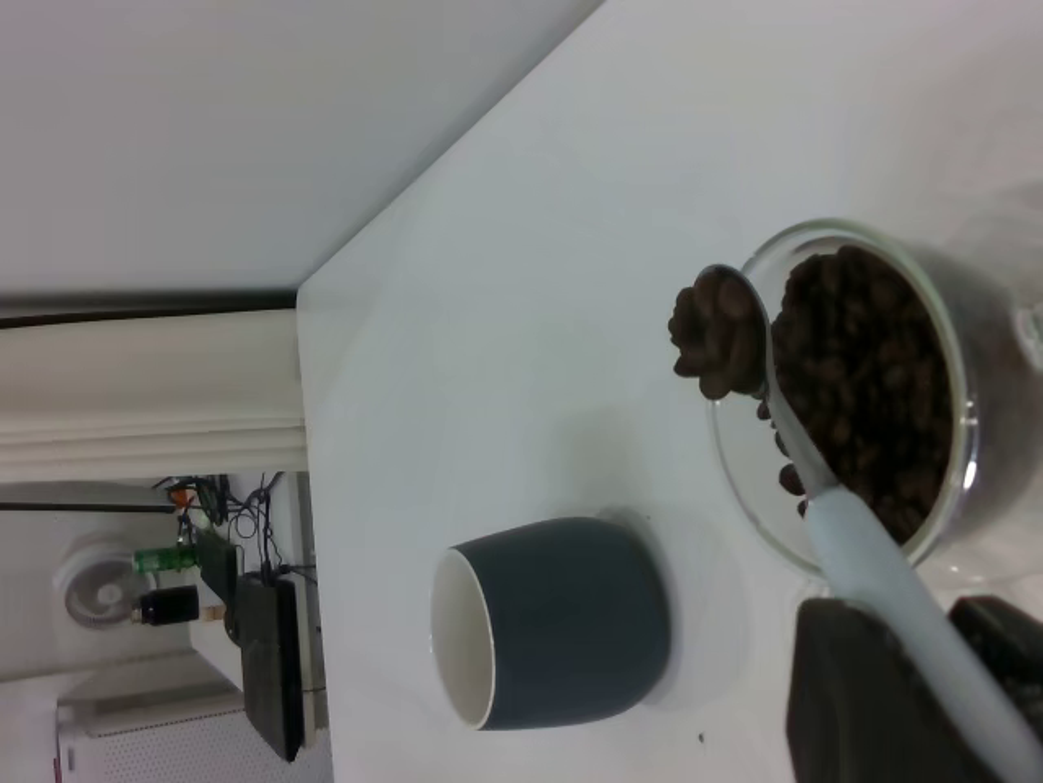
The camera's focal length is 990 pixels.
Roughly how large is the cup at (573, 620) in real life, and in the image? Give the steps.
Actual size ≈ 10.9 cm
Edge pixels: (431, 644), (665, 605)
Size in the image = √((665 - 431)² + (644 - 605)²) = 237 px
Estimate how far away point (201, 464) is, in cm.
99.9
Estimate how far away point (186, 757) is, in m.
2.850
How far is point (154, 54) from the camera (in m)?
0.493
